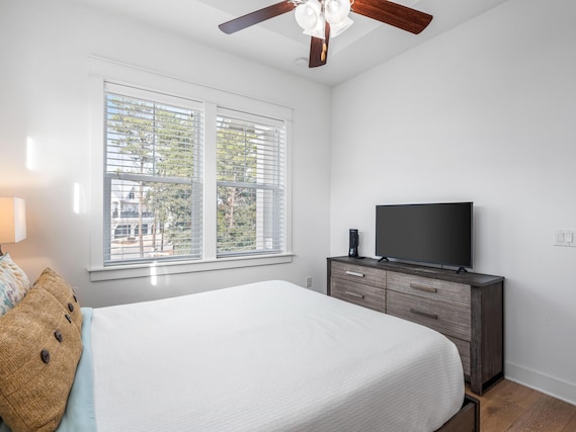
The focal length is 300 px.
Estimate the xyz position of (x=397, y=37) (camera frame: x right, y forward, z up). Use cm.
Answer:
(101, 287, 165)

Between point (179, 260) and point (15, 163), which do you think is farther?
point (179, 260)

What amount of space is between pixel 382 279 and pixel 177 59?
9.07ft

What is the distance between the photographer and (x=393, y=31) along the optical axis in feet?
9.06

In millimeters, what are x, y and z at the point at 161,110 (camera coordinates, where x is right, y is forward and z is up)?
(-1144, 2684, 948)

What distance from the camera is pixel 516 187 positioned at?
237 cm

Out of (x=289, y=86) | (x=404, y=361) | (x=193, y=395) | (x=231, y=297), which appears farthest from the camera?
(x=289, y=86)

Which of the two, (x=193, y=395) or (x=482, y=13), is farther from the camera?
(x=482, y=13)

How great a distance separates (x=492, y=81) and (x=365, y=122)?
4.10ft

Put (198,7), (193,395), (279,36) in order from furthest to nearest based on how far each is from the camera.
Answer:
(279,36), (198,7), (193,395)

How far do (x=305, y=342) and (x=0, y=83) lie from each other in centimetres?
264

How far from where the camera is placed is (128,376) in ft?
3.44

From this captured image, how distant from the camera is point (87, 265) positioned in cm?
231

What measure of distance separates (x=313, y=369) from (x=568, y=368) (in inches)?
83.6

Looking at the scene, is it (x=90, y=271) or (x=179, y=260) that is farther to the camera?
(x=179, y=260)

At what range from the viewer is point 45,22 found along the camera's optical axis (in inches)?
85.4

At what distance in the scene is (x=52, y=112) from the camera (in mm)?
2187

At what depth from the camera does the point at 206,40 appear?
2.82m

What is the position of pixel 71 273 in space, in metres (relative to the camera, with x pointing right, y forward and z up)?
(-1.66, 2.25, -0.44)

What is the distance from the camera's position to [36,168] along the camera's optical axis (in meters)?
2.13

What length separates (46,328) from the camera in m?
0.96

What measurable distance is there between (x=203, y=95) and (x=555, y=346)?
135 inches

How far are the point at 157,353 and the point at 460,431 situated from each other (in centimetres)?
134
